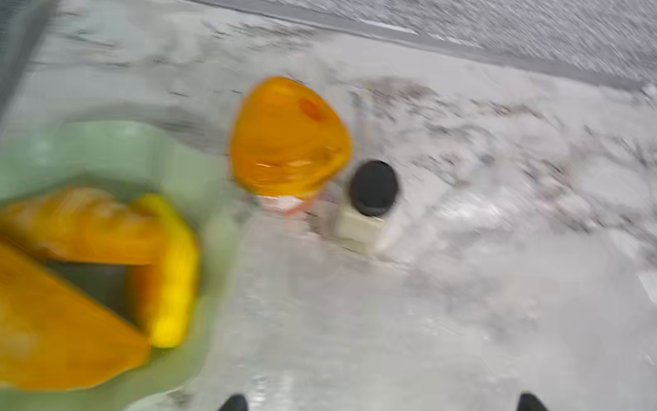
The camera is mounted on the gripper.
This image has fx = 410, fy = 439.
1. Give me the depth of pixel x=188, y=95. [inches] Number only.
17.6
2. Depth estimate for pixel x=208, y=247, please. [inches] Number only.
14.2
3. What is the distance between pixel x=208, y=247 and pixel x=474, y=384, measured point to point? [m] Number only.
0.263
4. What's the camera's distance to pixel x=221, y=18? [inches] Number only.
19.1
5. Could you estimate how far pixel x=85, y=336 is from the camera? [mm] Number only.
289
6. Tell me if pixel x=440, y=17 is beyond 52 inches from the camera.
no
